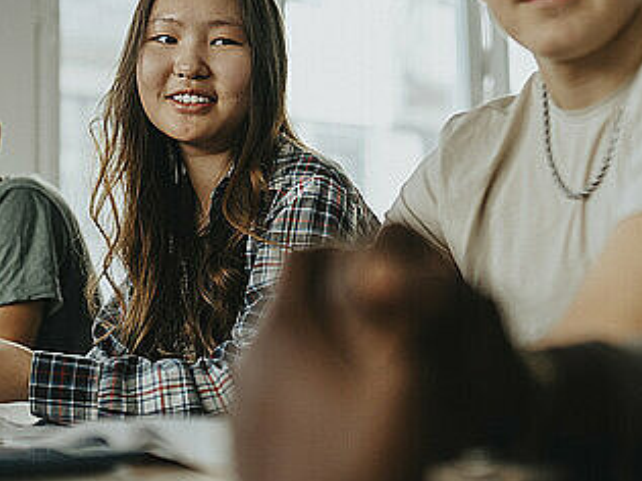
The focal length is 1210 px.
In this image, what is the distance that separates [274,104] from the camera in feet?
4.96

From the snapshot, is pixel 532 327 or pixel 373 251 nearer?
pixel 373 251

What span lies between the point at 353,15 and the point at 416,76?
29 cm

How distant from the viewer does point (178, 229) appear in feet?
4.89

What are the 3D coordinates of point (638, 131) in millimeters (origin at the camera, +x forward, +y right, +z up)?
(836, 220, 75)

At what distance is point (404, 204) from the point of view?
44.5 inches

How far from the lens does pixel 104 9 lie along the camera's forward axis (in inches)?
127

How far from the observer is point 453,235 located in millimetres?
1052

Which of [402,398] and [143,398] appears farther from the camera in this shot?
[143,398]

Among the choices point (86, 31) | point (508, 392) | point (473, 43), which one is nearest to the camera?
point (508, 392)

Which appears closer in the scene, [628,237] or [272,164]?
[628,237]

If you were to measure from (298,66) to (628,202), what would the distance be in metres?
2.75

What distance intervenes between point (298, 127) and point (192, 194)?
1.89 meters

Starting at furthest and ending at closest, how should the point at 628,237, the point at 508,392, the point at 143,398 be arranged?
the point at 143,398
the point at 628,237
the point at 508,392

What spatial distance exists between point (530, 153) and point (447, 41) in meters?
2.82

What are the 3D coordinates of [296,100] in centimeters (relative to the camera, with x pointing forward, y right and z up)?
(343, -7, 40)

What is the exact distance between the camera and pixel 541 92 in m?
1.04

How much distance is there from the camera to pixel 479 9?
3.84 m

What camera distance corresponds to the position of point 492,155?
105 cm

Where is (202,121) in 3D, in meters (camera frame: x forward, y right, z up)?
(1.48, -0.14, 0.15)

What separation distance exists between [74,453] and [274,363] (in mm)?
397

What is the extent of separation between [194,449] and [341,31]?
9.80ft

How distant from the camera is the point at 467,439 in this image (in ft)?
0.94
